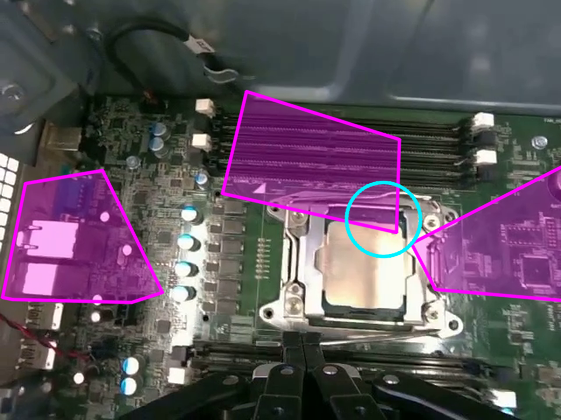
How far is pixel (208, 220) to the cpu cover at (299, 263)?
roughly 5.4 centimetres
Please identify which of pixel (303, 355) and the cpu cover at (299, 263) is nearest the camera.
pixel (303, 355)
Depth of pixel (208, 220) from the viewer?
roughly 18.7 centimetres
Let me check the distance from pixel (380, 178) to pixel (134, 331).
roughly 15.3 centimetres
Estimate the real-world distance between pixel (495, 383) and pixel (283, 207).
roughly 13.0 centimetres
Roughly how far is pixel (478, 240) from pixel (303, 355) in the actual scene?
roughly 11.8 centimetres
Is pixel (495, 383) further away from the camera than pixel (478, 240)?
nope
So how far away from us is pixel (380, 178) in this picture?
roughly 19.0 centimetres
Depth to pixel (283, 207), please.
roughly 18.7 centimetres
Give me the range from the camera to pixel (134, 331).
roughly 17.7 centimetres
